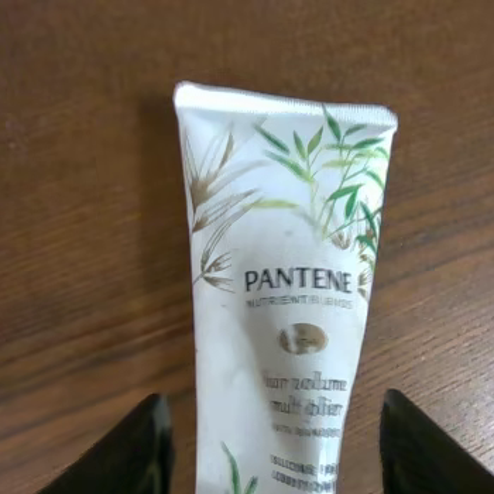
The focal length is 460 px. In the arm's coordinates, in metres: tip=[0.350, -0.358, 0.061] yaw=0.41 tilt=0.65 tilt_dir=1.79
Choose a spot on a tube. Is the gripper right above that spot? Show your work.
Tube: pixel (284, 155)
Spot straight below the gripper: (251, 389)
Error right in the picture ≈ 0.010 m
Error up in the picture ≈ 0.078 m
Picture right, in the arm's axes = (cos(yaw), sin(yaw)) = (cos(0.41), sin(0.41)) = (0.917, 0.399)
Picture up, in the arm's axes = (-sin(yaw), cos(yaw)) = (-0.399, 0.917)
Move = error right × picture right + error up × picture up = 0.010 × (0.917, 0.399) + 0.078 × (-0.399, 0.917) = (-0.022, 0.076) m
Target = tip + move = (0.350, -0.358) + (-0.022, 0.076) = (0.328, -0.282) m
Distance to move = √((-0.022)² + 0.076²) = 0.079 m
Lined up (within 0.02 m)? 0.079 ≥ 0.02, so no
